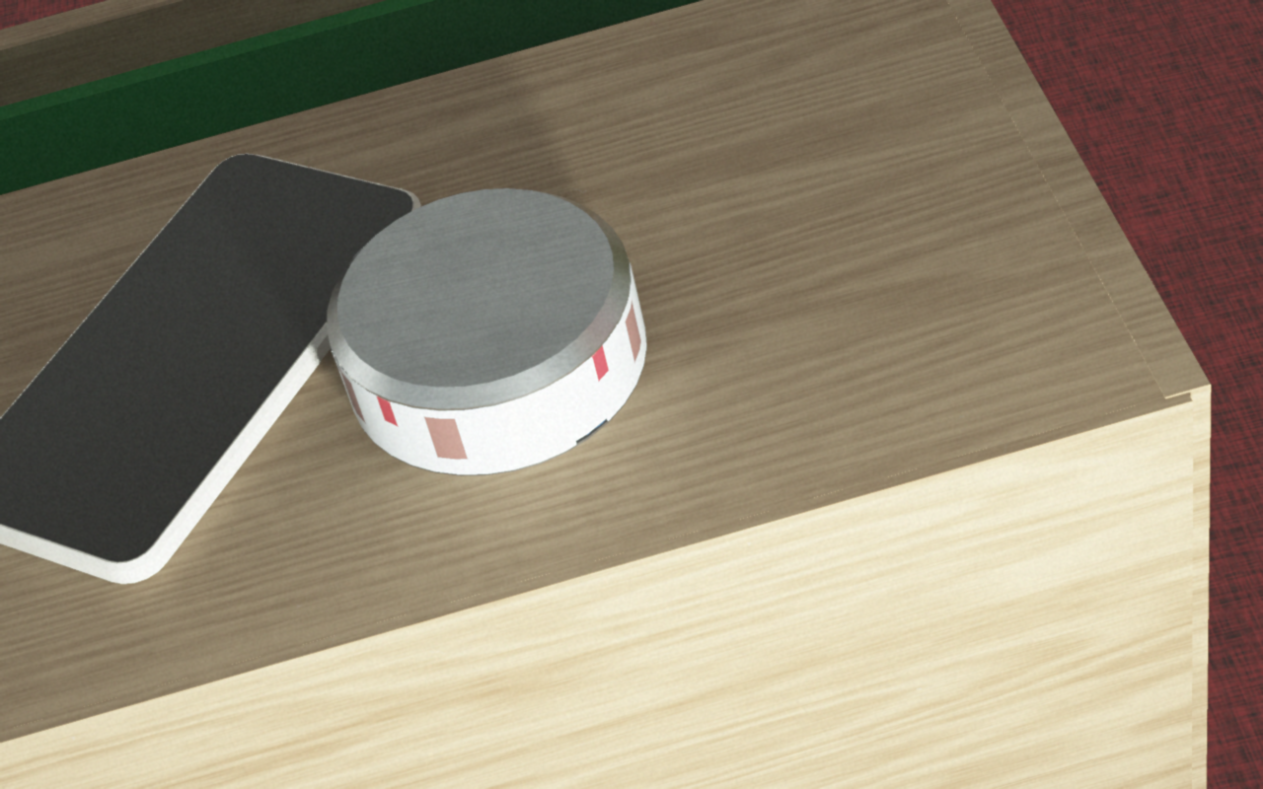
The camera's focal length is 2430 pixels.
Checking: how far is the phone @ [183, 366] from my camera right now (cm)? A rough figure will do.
70

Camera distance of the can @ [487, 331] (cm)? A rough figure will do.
65

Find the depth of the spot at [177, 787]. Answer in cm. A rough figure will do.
65

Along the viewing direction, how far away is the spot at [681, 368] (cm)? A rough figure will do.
68

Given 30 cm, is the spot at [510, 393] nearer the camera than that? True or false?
false

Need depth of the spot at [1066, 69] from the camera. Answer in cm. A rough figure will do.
303

